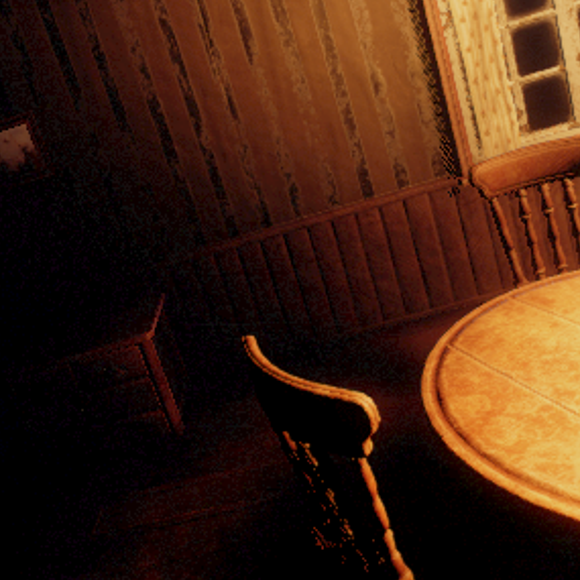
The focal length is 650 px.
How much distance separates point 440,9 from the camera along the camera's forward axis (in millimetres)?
3725

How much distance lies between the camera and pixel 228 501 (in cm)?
325

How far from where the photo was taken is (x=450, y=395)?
2.19 m

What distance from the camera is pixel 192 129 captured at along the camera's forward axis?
3.93m

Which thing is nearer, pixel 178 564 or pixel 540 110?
pixel 178 564

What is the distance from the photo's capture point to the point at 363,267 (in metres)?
4.30

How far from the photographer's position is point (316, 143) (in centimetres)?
401

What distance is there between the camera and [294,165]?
4058 millimetres

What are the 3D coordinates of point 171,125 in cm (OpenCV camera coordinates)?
(-74, -103, 391)

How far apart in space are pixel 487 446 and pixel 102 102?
299cm

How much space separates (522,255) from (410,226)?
729mm

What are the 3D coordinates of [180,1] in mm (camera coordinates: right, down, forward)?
(-651, -1711, 3639)

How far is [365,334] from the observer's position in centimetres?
444

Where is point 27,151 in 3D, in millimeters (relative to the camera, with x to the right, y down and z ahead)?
(-1666, -876, 3878)

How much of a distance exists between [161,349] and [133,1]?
2.14 meters

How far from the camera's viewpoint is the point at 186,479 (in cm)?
351

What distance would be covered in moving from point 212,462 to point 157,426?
0.47 m

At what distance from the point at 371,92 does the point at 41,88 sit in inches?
79.7

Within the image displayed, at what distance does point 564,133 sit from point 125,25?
8.86ft
